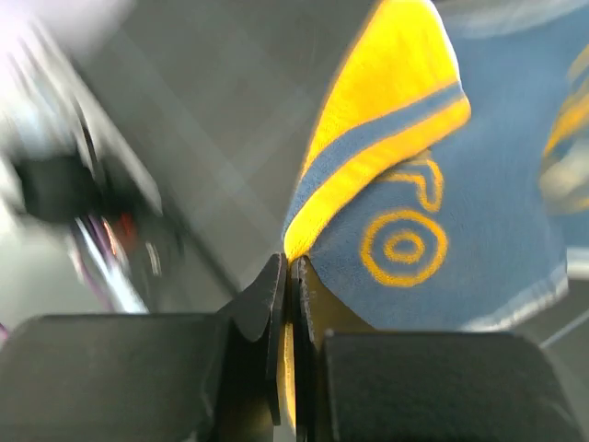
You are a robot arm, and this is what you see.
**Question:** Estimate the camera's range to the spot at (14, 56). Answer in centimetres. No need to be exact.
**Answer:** around 54 cm

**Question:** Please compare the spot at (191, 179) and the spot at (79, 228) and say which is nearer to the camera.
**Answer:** the spot at (79, 228)

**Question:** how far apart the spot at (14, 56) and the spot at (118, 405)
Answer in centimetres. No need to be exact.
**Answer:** around 71 cm

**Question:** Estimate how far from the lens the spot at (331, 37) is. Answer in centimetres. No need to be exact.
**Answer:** around 39 cm

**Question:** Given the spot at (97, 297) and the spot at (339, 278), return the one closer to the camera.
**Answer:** the spot at (339, 278)

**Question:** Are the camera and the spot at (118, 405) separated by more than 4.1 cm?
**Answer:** no

